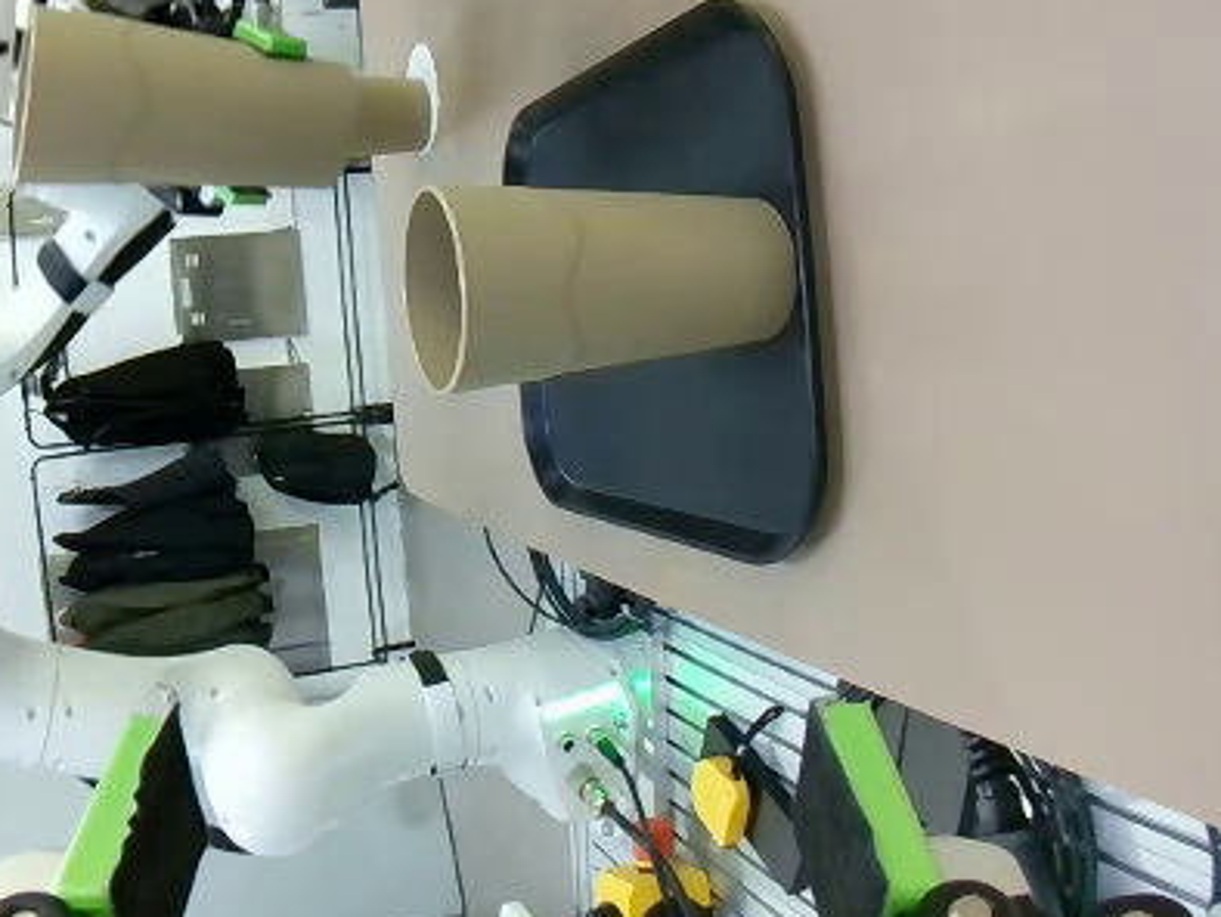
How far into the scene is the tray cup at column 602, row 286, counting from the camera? Looks like 44.2 centimeters.
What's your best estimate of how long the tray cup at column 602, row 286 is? Estimated 17.3 centimeters.
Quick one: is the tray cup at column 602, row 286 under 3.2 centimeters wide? no
